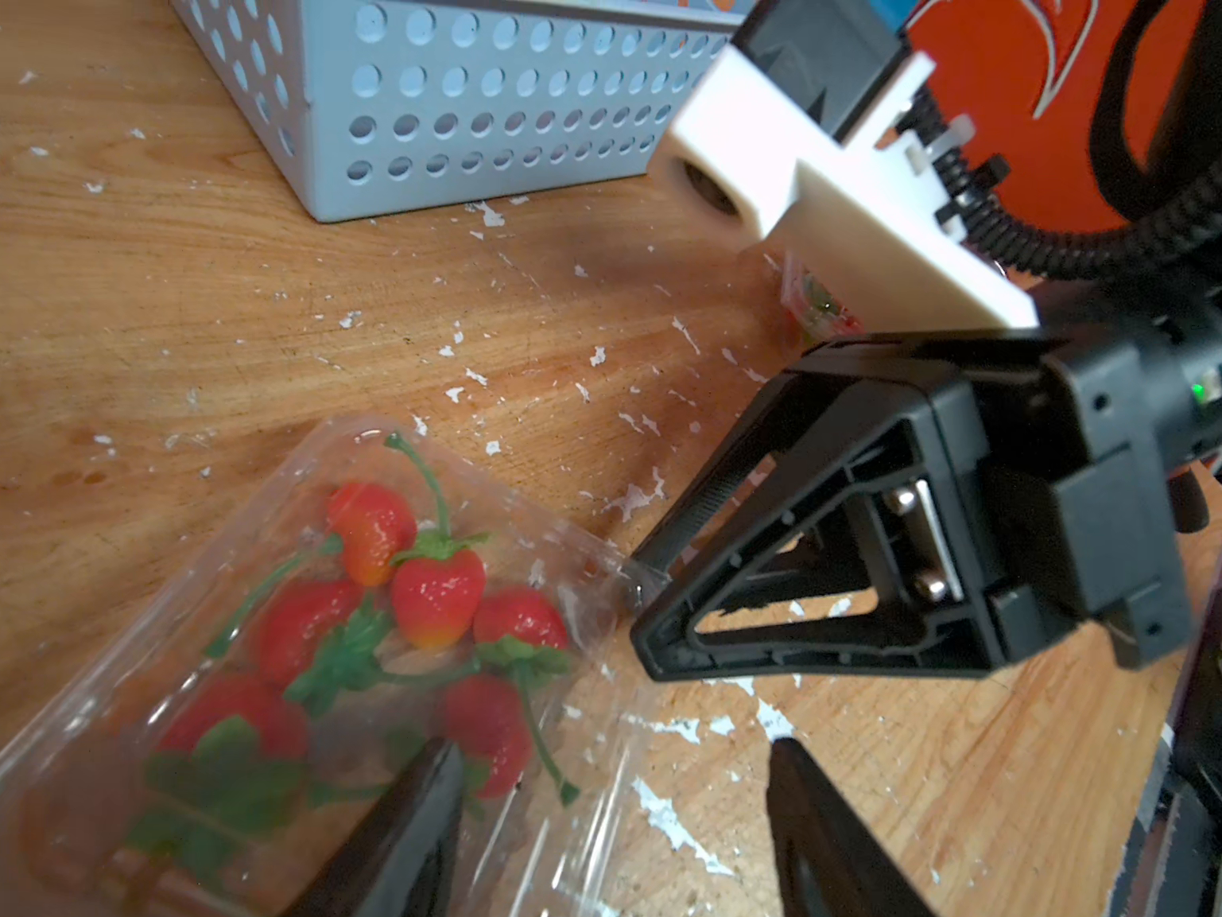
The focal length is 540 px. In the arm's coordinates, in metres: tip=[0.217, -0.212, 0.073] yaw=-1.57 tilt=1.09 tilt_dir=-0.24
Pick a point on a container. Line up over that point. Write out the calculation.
Container: pixel (302, 686)
Where the gripper would land: (524, 783)
Gap right in the picture ≈ -0.057 m
Gap up in the picture ≈ 0.018 m
Picture right, in the arm's axes = (cos(yaw), sin(yaw)) = (cos(-1.57), sin(-1.57)) = (0.001, -1.000)
Picture up, in the arm's axes = (-sin(yaw), cos(yaw)) = (1.000, 0.001)
Move = gap right × picture right + gap up × picture up = -0.057 × (0.001, -1.000) + 0.018 × (1.000, 0.001) = (0.018, 0.057) m
Goal = tip + move = (0.217, -0.212) + (0.018, 0.057) = (0.235, -0.155) m
Distance to move = √(0.018² + 0.057²) = 0.060 m
Lined up to begin with (within 0.02 m)? 0.060 ≥ 0.02, so no
